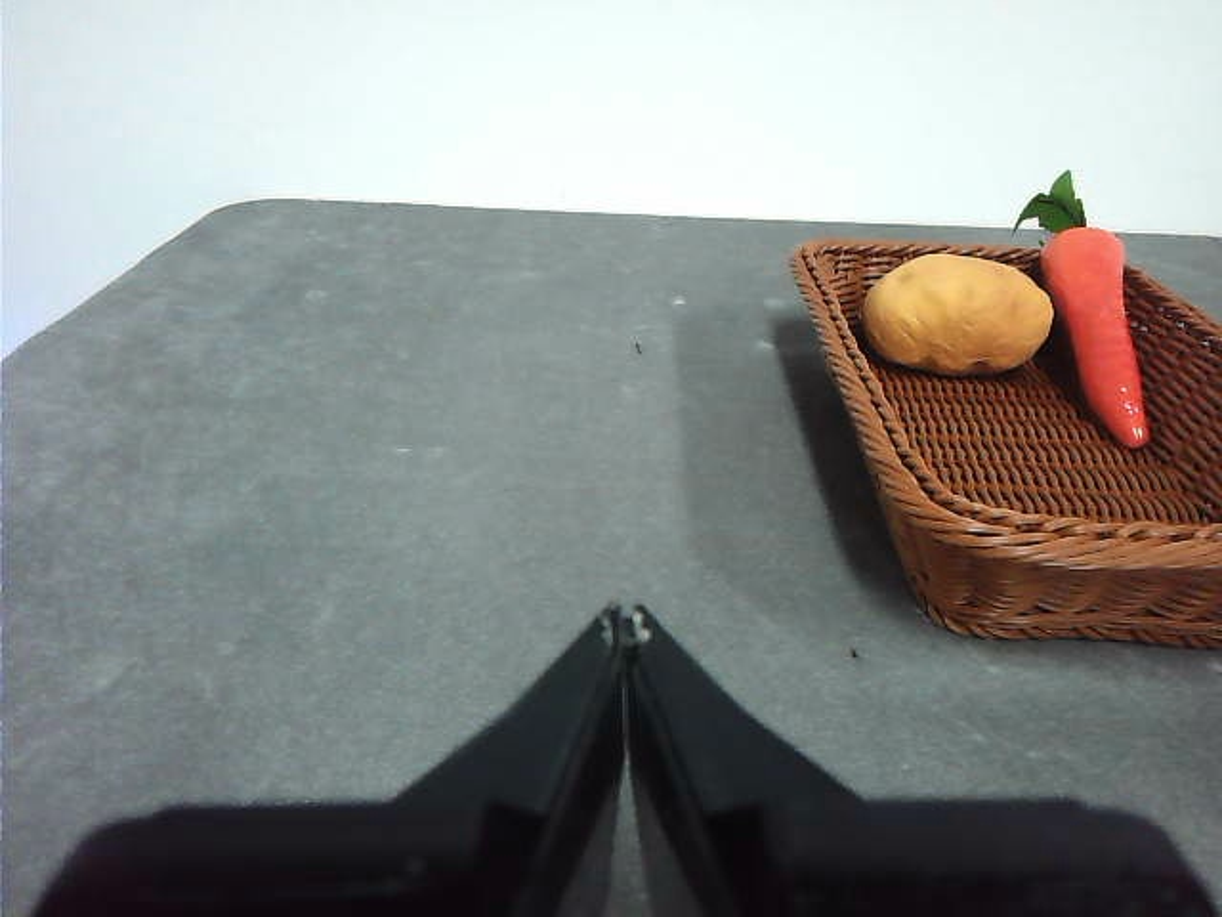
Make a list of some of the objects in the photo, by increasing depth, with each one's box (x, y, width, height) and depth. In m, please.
- brown wicker basket: [792, 239, 430, 409]; 0.256 m
- yellow potato: [861, 254, 191, 120]; 0.434 m
- orange toy carrot: [1014, 172, 135, 275]; 0.452 m

